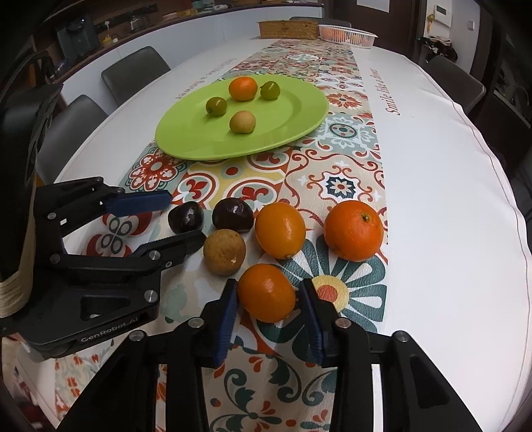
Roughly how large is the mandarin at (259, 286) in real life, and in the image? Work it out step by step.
True size: about 3.6 cm
Edges: (246, 269), (285, 318)
Size in the image = sqrt((285 - 246)^2 + (318 - 269)^2) = 63 px
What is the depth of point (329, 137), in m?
0.202
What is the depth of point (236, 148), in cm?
17.4
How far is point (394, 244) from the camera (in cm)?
13.8
